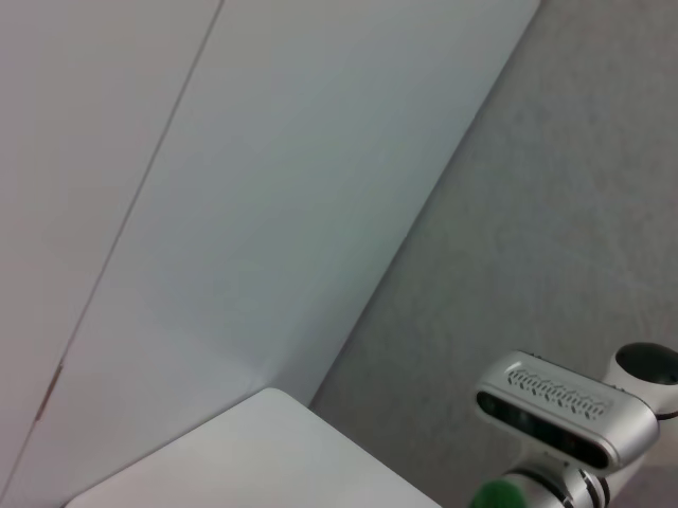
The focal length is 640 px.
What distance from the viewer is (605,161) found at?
0.975m

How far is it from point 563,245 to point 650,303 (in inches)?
5.96

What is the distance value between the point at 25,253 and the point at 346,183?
15.84 inches

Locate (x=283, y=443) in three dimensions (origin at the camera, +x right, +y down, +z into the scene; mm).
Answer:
(-56, 216, 745)

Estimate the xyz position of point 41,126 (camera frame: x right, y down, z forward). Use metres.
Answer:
(-0.130, -0.059, 0.292)

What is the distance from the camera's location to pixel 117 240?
38.8 cm

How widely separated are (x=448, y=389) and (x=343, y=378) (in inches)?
7.77

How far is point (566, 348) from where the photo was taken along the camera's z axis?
103.4cm

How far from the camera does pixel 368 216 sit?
823 mm

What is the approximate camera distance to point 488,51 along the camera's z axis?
886 mm

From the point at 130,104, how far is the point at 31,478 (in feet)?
0.928

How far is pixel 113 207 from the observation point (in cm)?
36.8

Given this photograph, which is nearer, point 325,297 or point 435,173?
point 325,297

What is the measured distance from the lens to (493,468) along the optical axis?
110.8cm

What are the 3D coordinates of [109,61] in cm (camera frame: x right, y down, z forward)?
(-10.5, -9.2, 30.7)

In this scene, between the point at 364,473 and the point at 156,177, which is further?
the point at 364,473

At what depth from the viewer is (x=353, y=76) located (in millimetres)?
551

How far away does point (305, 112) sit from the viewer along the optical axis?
0.510m

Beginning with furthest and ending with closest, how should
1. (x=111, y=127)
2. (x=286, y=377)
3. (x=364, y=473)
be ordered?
(x=286, y=377) → (x=364, y=473) → (x=111, y=127)

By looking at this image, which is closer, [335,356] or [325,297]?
[325,297]

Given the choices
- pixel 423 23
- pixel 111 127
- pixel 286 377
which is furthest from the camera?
pixel 286 377

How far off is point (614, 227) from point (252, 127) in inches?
28.29

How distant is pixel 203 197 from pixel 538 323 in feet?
2.450
